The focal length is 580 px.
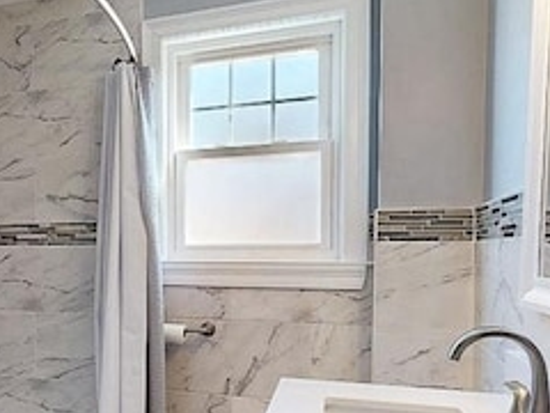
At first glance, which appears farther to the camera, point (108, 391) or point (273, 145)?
point (273, 145)

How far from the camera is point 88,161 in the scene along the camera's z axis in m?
2.33

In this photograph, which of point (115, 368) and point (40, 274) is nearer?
point (115, 368)

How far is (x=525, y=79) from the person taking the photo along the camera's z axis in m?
1.64

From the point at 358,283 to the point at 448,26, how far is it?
0.87m

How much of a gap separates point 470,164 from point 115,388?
54.4 inches

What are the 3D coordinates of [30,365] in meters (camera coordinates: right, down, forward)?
(-1.06, 0.69, 2.30)

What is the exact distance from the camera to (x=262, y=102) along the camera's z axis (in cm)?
240

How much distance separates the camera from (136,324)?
2.00 meters

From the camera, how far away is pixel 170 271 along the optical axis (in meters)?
2.27

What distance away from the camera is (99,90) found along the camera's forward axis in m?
2.35

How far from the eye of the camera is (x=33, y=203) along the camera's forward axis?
2359 millimetres

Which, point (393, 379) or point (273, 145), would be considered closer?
point (393, 379)

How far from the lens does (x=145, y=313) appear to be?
2016 millimetres

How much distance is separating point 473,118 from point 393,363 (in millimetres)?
809

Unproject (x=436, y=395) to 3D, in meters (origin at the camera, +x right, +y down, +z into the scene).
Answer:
(0.37, 0.47, 1.51)

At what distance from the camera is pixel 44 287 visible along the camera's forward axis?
2325mm

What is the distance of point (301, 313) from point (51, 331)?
1047mm

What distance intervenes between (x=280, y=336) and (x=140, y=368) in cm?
54

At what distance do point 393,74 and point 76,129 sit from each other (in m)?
1.22

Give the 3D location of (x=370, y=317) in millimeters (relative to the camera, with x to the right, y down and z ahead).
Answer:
(309, 404, 2173)
